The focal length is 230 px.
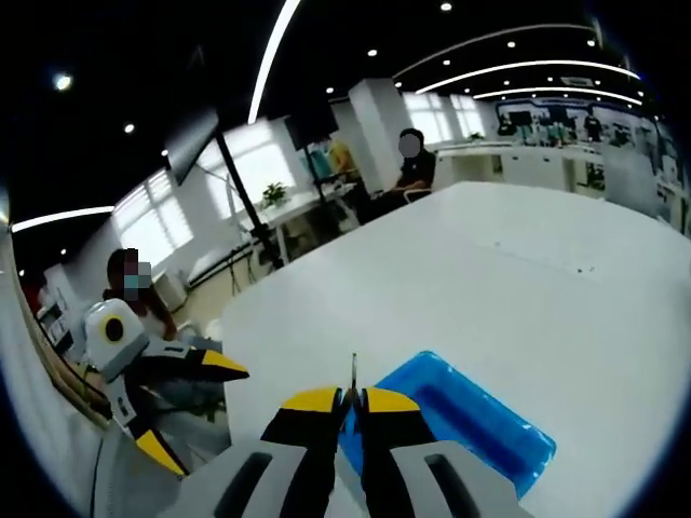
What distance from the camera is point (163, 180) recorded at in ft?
8.88

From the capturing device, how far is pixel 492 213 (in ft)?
1.82

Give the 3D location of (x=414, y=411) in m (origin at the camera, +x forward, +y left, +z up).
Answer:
(0.076, -0.026, -0.054)

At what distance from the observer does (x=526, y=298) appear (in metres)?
0.27

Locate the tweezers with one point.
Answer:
(353, 378)

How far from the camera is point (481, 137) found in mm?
3909

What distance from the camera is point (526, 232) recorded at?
1.345 ft

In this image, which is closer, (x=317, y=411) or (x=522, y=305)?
(x=317, y=411)

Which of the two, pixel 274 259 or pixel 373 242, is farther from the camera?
pixel 274 259

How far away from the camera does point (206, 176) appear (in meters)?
3.07

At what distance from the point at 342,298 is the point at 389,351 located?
0.17m

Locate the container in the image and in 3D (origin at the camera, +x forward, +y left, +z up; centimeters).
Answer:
[475,422], at (15.7, -12.0, -13.8)

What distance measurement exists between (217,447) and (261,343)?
0.722ft

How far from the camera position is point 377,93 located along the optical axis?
112.03 inches

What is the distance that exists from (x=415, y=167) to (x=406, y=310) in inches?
73.70

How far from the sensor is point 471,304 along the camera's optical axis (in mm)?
307

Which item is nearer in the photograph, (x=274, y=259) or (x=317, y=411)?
(x=317, y=411)

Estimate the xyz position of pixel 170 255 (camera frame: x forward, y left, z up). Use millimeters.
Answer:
(3125, 3184, 373)

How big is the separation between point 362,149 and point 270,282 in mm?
4230
